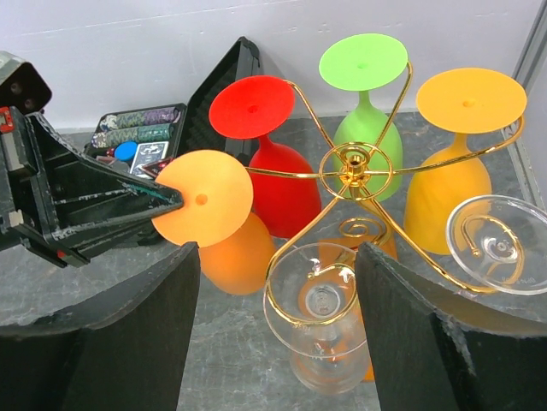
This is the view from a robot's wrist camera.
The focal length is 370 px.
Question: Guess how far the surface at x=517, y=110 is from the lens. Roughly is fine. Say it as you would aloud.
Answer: Two hundred fifty-eight millimetres.

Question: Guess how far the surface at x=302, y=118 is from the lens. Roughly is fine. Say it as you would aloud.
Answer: Seven hundred ninety-six millimetres.

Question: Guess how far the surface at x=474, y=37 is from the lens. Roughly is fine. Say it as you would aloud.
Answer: Six hundred thirty-five millimetres.

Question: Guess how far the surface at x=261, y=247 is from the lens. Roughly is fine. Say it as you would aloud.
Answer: Three hundred fifty-nine millimetres.

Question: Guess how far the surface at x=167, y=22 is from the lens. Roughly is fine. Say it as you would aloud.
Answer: Six hundred ninety-one millimetres.

